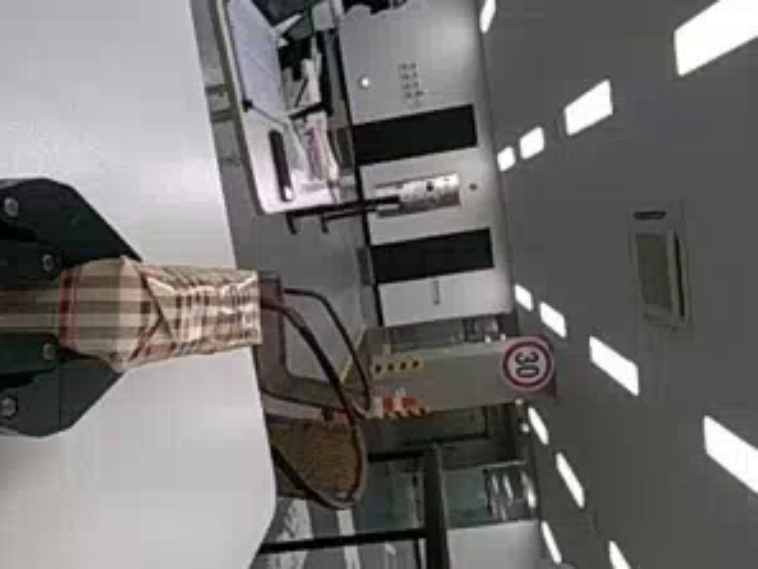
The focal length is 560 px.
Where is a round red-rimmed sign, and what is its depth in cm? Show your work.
Position in the image: (529, 353)
Edge pixels: (529, 338), (529, 391)
Span in the image = 391 - 338 = 53 px
Physical span ~ 47.1 cm
Depth = focal length * physical span / span in the image = 560 * 47.1 / 53 = 497.7 cm
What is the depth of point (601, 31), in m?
4.50
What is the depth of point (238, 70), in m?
1.04
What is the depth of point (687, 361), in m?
3.83
